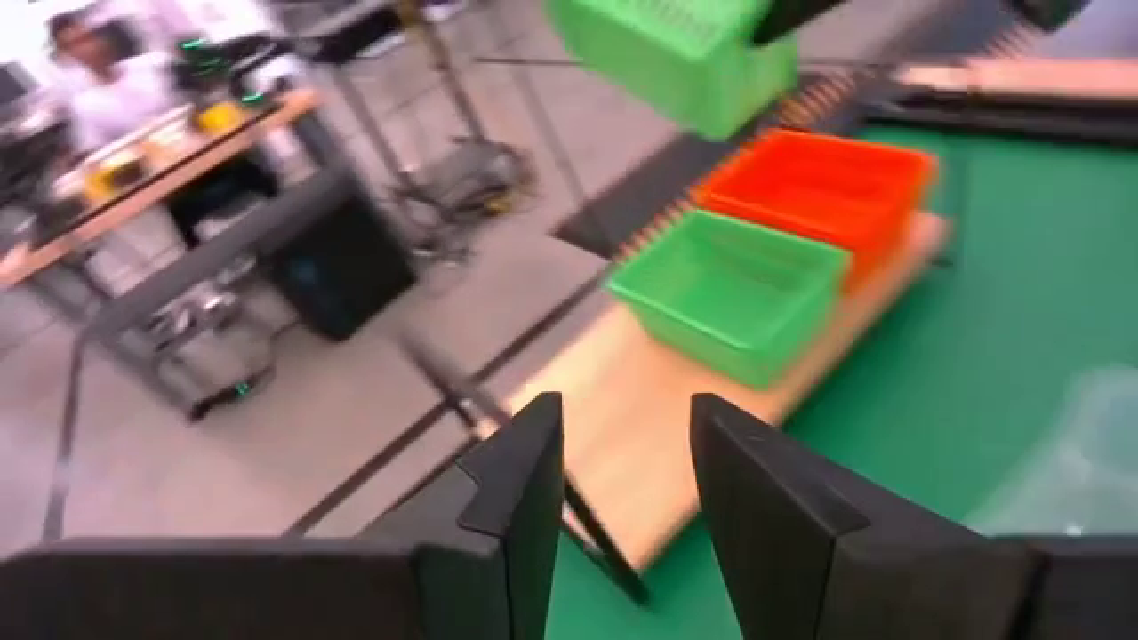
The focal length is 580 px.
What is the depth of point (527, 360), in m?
2.027
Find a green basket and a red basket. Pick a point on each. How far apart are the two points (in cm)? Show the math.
Green basket: at (729, 287), depth ≈ 51.6 cm
Red basket: at (827, 187), depth ≈ 53.1 cm
Offset in the image plane ≈ 13.4 cm
Depth offset = 53.1 − 51.6 = 1.5 cm
Distance = √(offset in the image plane² + depth offset²) = √(13.4² + 1.5²) = 13.5 cm
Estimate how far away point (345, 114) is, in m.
3.067
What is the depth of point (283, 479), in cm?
206.3
